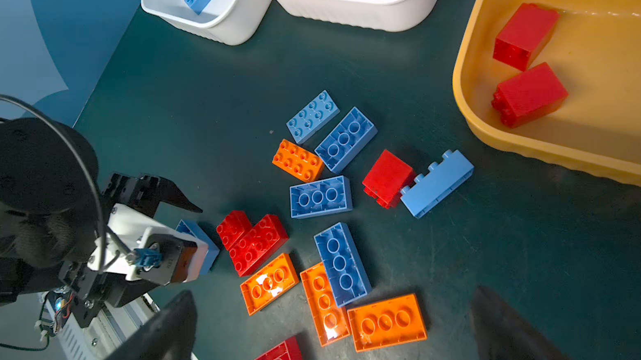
> Suppose the image were accidentally flipped top-to-bottom. On which side of centre would the blue lego at <433, 186> then be, right or left?
Right.
> Sweeping your eyes across this photo in one direction, from which side, left or right, should you start so that the blue brick at <345, 272> is seen before the red lego at <523, 38>?
Left.
> A curtain drawn sideways across the camera's view hides the red lego at <523, 38> sooner than the blue brick at <345, 272>. Was it drawn from the right or left?
Right.
> If the gripper moves left in the camera's view, relative to the blue lego at <433, 186> is it heading away from it or toward it?
Away from it.
> Would the yellow plastic tub at <629, 51> have to move rightward in the picture to reach its centre?
No.
